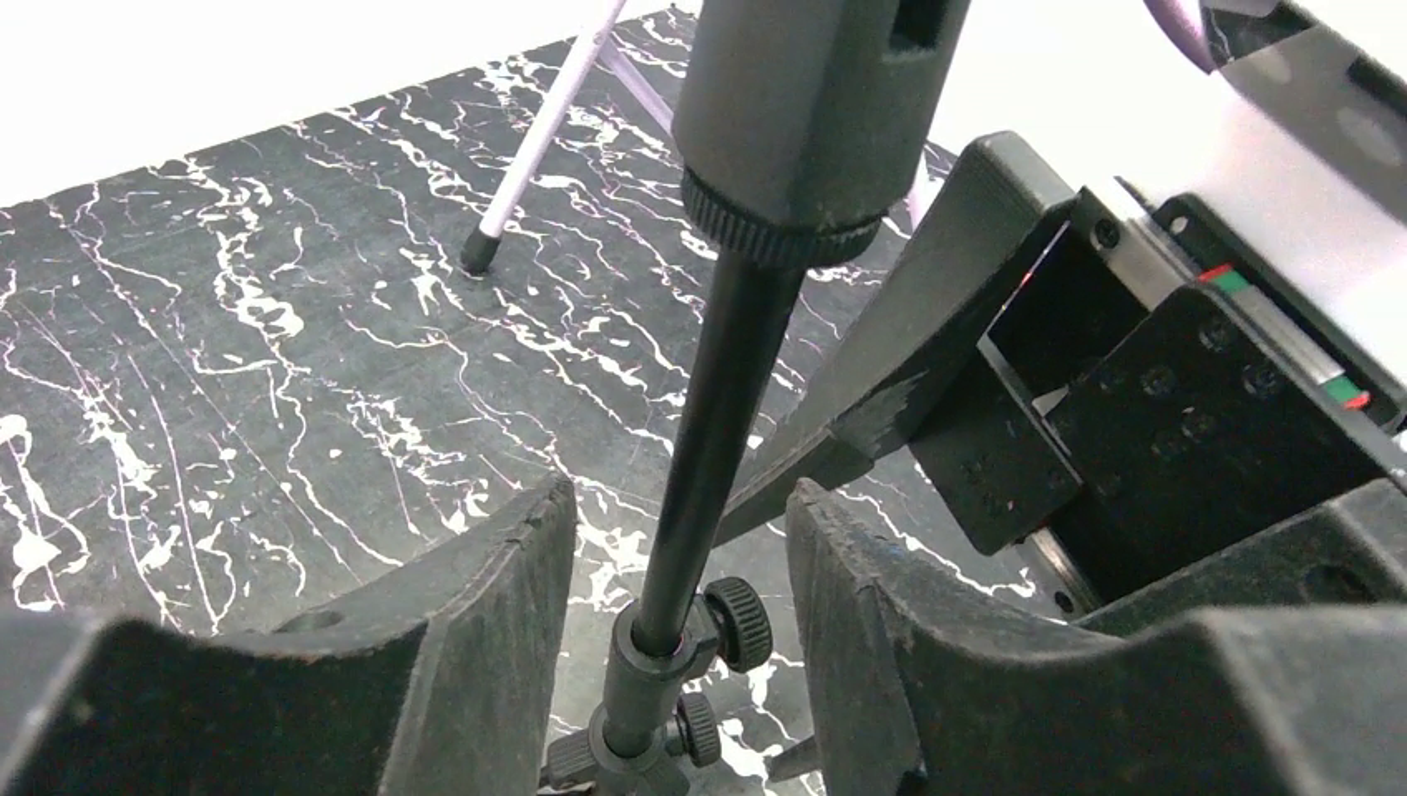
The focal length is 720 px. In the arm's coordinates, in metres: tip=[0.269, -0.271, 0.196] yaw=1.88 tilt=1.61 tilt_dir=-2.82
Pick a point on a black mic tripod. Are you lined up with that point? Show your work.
Black mic tripod: pixel (813, 83)
Spot straight below the gripper: (614, 752)
Gap right in the picture: about 0.000 m
Gap up in the picture: about -0.020 m (measured parallel to the ground, though from here the point appears above the landing spot)
Picture right, in the arm's axes = (cos(yaw), sin(yaw)) = (cos(1.88), sin(1.88)) = (-0.304, 0.953)
Picture up, in the arm's axes = (-sin(yaw), cos(yaw)) = (-0.953, -0.304)
Move = gap right * picture right + gap up * picture up = 0.000 * (-0.304, 0.953) + (-0.020) * (-0.953, -0.304) = (0.019, 0.006) m
Goal = tip + move = (0.269, -0.271) + (0.019, 0.006) = (0.288, -0.265) m
Distance to move = sqrt(0.019^2 + 0.006^2) = 0.01992 m
Lined up (within 0.02 m)? 0.01992 < 0.02, so yes
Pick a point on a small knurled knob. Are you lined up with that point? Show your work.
Small knurled knob: pixel (735, 604)
Spot straight below the gripper: (614, 752)
Gap right in the picture: about 0.020 m
Gap up in the picture: about -0.007 m (measured parallel to the ground, though from here the point appears above the landing spot)
Picture right, in the arm's axes = (cos(yaw), sin(yaw)) = (cos(1.88), sin(1.88)) = (-0.304, 0.953)
Picture up, in the arm's axes = (-sin(yaw), cos(yaw)) = (-0.953, -0.304)
Move = gap right * picture right + gap up * picture up = 0.020 * (-0.304, 0.953) + (-0.007) * (-0.953, -0.304) = (0.001, 0.021) m
Goal = tip + move = (0.269, -0.271) + (0.001, 0.021) = (0.270, -0.250) m
Distance to move = sqrt(0.001^2 + 0.021^2) = 0.021 m
Lined up (within 0.02 m)? 0.021 >= 0.02, so no
